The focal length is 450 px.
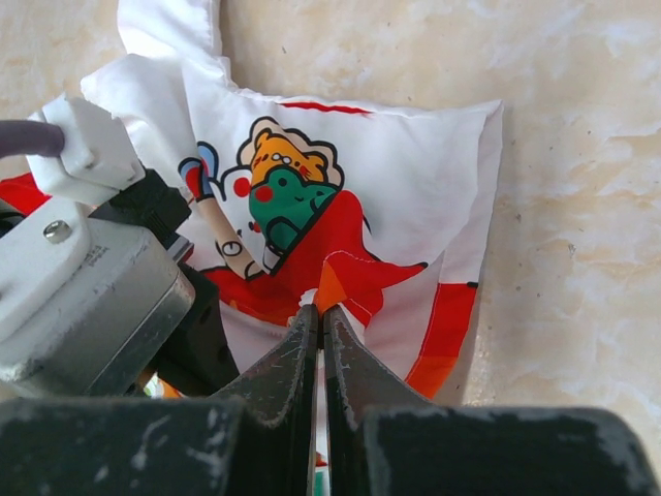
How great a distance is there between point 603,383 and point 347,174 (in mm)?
173

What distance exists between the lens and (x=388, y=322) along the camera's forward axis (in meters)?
0.253

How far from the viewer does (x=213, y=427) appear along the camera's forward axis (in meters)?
0.032

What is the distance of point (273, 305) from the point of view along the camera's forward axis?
274mm

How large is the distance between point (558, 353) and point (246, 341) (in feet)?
0.564

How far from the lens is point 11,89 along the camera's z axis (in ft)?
1.815

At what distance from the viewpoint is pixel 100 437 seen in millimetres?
32

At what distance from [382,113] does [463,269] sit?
0.105 meters

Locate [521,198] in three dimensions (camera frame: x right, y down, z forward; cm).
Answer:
(10.1, -2.6, 23.5)

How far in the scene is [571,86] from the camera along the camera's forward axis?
0.744 feet

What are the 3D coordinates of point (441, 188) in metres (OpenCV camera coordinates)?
(0.062, -0.033, 0.250)

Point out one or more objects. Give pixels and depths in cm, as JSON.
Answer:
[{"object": "table", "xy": [640, 207], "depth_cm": 20.7}, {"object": "jacket", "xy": [362, 165], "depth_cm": 26.8}]

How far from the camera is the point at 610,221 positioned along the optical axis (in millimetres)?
213

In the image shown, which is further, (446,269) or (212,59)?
(212,59)

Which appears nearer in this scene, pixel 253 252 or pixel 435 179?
pixel 435 179

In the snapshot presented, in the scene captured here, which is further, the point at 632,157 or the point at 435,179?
the point at 435,179

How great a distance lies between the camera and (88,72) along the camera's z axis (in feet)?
1.526

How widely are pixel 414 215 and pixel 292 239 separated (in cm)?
7.3
